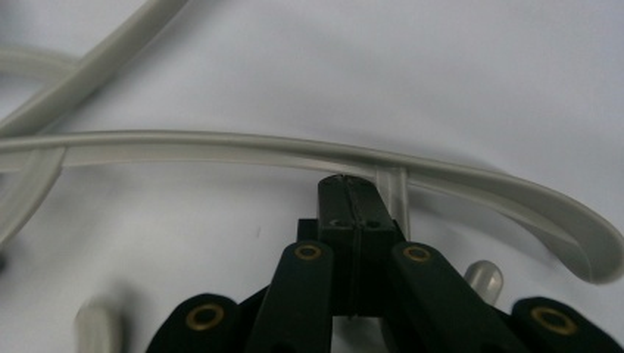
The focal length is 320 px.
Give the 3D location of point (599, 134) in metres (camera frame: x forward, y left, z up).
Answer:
(0.127, -0.116, 0.017)

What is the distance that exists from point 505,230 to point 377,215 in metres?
0.047

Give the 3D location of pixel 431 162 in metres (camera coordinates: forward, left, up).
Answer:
(0.090, -0.034, 0.004)

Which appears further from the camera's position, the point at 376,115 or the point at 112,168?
the point at 376,115

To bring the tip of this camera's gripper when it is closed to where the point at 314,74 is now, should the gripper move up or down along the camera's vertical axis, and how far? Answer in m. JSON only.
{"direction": "up", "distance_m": 0.048}

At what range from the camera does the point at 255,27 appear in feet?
0.433

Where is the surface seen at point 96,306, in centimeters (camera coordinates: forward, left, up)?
(10.3, 7.0, -4.2)

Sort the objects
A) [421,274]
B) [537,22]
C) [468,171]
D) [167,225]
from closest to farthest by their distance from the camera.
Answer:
[421,274] < [468,171] < [167,225] < [537,22]

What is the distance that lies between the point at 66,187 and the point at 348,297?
0.097 m

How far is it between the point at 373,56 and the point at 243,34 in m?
0.054

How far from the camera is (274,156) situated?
9.2 centimetres

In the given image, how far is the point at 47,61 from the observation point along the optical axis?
4.12 inches

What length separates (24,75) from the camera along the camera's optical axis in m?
0.105

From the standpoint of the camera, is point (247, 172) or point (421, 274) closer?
point (421, 274)

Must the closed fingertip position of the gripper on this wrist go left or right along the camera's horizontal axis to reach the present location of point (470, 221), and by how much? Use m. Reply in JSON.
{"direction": "right", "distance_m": 0.039}

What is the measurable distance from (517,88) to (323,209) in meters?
0.106

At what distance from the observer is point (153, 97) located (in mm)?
123

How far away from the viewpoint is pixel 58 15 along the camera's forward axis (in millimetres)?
129

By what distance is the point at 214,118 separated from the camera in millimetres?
122

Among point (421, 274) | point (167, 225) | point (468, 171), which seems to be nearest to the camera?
point (421, 274)

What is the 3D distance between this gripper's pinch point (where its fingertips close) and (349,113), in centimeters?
3.4

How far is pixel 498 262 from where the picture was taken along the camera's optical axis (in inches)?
3.72

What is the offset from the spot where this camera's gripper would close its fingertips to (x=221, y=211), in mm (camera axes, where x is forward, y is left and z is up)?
(3, 41, -6)

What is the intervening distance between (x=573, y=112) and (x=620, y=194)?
0.036m

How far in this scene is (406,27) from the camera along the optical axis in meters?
0.136

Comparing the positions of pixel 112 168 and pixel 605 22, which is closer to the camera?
pixel 112 168
